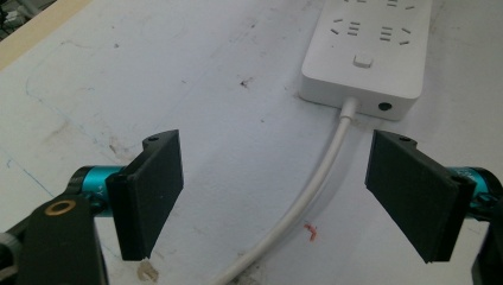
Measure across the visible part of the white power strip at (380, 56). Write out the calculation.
Physical size: about 8.6 cm
Edge pixels: (308, 48), (424, 61)
Apparent size = sqrt((424 - 308)^2 + (61 - 48)^2) = 117 px
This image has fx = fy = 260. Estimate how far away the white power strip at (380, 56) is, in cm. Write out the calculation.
Depth = focal length * physical size / apparent size = 260 * 8.6 / 117 = 19.1 cm
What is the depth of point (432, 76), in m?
0.22
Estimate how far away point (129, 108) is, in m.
0.24
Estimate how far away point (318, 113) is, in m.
0.21
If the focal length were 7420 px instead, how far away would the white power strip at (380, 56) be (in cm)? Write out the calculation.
Depth = focal length * physical size / apparent size = 7420 * 8.6 / 117 = 545.4 cm
